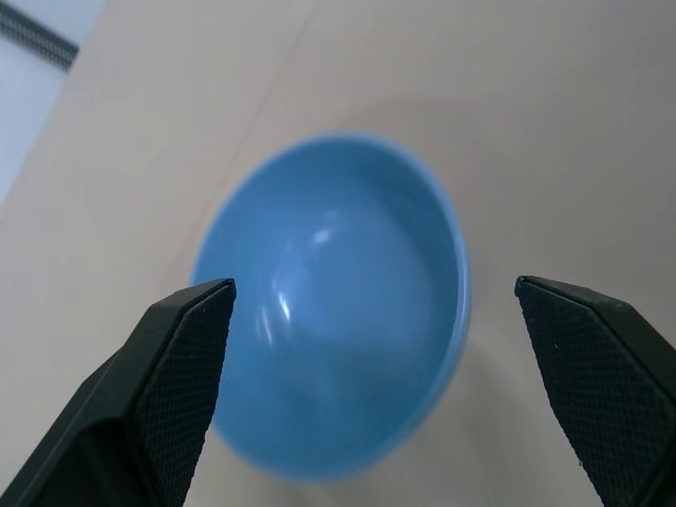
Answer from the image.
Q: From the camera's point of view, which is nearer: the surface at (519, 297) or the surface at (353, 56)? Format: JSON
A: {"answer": "surface at (519, 297)"}
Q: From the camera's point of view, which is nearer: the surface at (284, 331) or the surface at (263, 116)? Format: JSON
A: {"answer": "surface at (284, 331)"}
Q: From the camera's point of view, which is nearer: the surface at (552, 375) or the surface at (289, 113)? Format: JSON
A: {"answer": "surface at (552, 375)"}
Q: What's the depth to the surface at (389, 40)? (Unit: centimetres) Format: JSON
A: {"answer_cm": 24.4}
